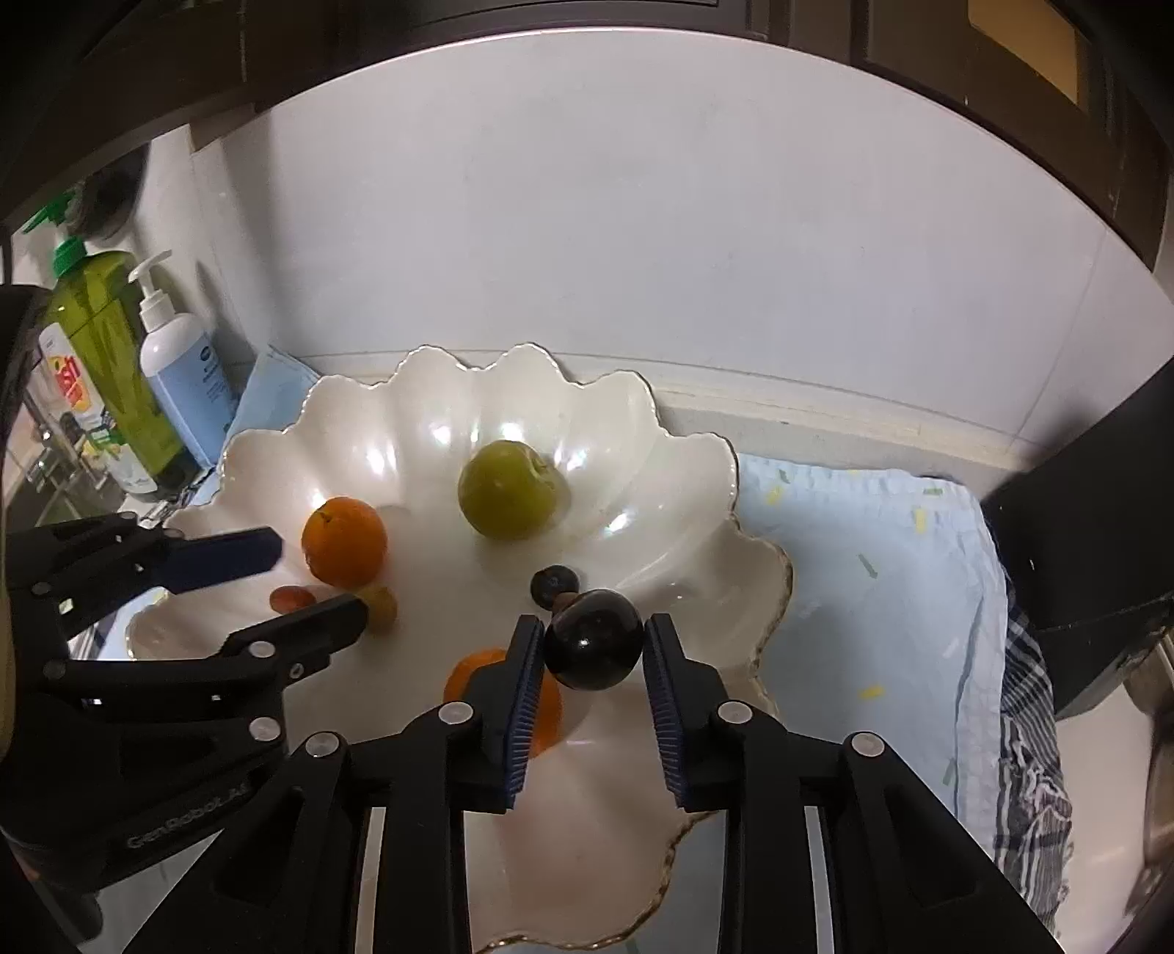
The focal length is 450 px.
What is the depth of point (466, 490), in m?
0.210
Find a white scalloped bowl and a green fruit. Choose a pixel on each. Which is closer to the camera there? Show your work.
White scalloped bowl: pixel (572, 869), depth ≈ 10.5 cm
Green fruit: pixel (507, 492), depth ≈ 20.3 cm
Compare the depths: 10.5 < 20.3
Closer to the camera: white scalloped bowl
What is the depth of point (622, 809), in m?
0.124
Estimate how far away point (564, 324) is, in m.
0.240
